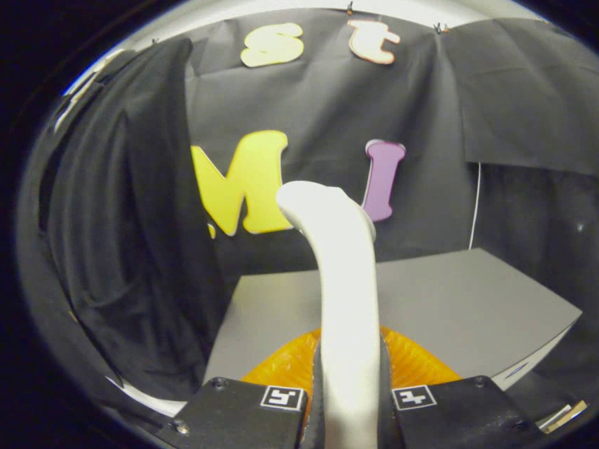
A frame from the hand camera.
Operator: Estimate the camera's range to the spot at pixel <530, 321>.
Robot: The spot at pixel <530, 321> appears at a camera distance of 15 cm.
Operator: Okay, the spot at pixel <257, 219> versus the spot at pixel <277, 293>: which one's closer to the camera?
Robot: In the comparison between the spot at pixel <257, 219> and the spot at pixel <277, 293>, the closer to the camera is the spot at pixel <277, 293>.
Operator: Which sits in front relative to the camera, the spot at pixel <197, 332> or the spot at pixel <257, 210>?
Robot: Of the spot at pixel <197, 332> and the spot at pixel <257, 210>, the one in front from the camera's view is the spot at pixel <197, 332>.
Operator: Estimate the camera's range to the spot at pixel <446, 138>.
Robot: From the lens, the spot at pixel <446, 138> is about 63 cm away.
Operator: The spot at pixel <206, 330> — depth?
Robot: The z-distance from the camera to the spot at pixel <206, 330> is 25 cm.
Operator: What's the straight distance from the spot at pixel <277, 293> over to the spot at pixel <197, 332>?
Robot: The spot at pixel <277, 293> and the spot at pixel <197, 332> sit about 16 cm from each other.
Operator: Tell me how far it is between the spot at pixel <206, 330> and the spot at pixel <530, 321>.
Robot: The distance separating the spot at pixel <206, 330> and the spot at pixel <530, 321> is roughly 44 cm.
